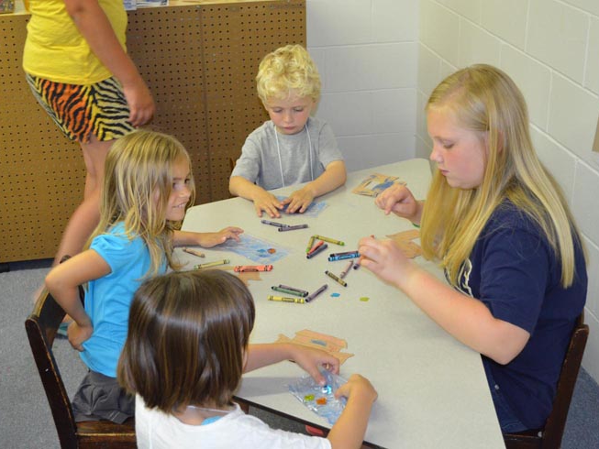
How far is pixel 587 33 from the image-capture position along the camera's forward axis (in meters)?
2.52

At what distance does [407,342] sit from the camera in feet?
5.71

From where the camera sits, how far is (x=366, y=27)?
4.03 meters

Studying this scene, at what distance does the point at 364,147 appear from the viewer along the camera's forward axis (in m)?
4.31

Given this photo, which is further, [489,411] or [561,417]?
[561,417]

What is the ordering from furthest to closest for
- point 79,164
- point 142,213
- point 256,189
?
point 79,164 → point 256,189 → point 142,213

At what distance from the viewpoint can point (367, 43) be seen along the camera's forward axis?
406 centimetres

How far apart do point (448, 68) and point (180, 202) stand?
2.03m

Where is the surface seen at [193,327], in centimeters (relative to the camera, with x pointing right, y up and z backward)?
(-18, -17, -135)

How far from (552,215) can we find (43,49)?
1.95 m

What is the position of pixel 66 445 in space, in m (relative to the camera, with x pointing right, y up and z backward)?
(-0.55, -0.52, -1.90)

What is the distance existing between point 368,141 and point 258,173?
1.53m

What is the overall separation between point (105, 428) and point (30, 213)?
2.05m

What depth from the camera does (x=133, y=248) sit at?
197 cm

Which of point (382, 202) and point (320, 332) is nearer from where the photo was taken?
point (320, 332)

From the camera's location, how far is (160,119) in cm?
376

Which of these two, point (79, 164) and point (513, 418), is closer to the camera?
point (513, 418)

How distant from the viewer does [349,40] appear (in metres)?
4.03

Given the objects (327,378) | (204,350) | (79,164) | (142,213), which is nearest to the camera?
(204,350)

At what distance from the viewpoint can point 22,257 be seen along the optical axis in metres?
3.81

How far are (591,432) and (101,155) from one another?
1.97 meters

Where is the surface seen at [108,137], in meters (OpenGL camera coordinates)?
(-0.70, 0.32, -2.94)

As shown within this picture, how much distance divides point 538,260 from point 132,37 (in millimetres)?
2448
